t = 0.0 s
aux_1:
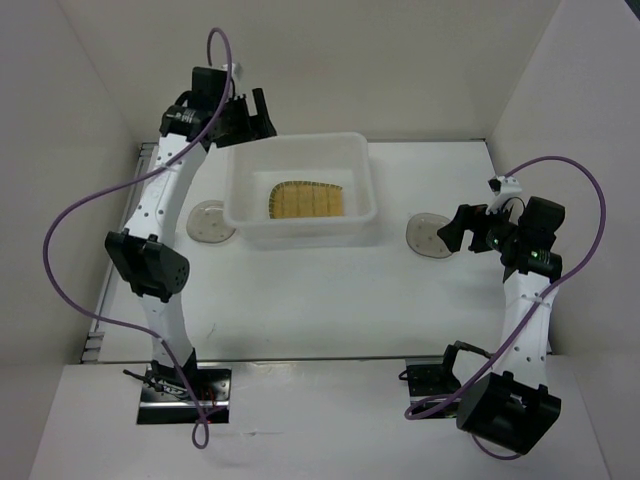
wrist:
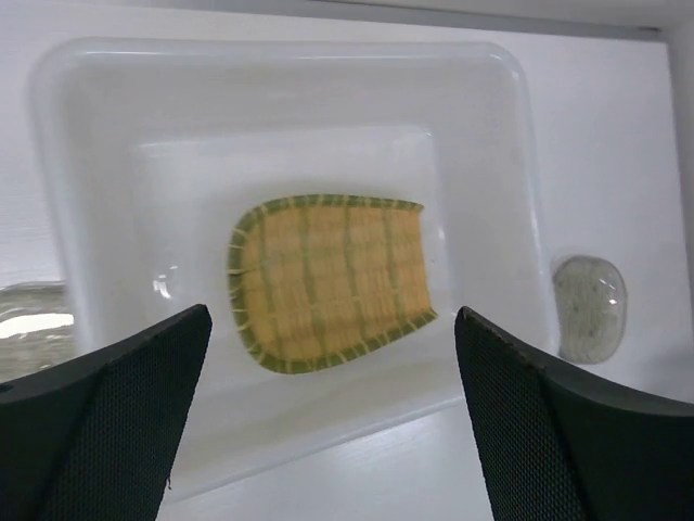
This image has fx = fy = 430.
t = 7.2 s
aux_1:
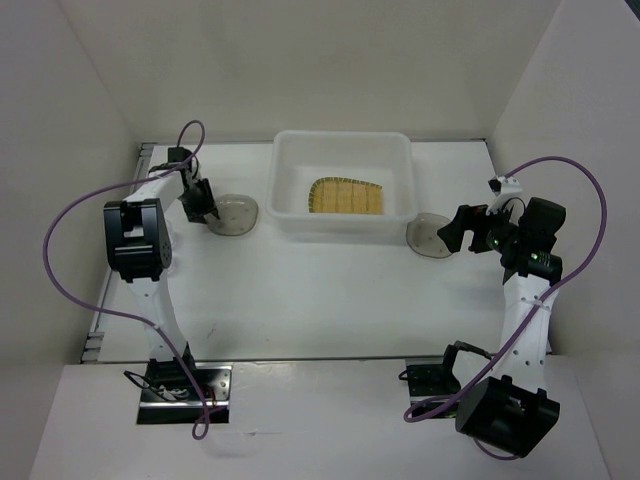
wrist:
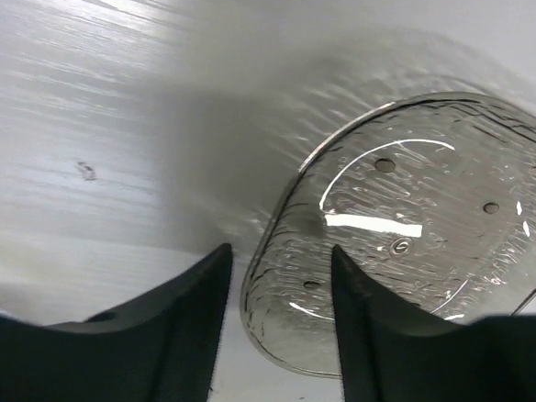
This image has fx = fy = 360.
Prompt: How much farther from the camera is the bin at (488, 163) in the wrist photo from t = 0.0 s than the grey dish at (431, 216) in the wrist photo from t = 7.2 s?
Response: 29.0cm

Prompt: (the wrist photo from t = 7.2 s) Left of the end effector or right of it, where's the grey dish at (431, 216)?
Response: right

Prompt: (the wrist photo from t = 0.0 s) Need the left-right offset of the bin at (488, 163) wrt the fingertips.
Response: right 15.1cm

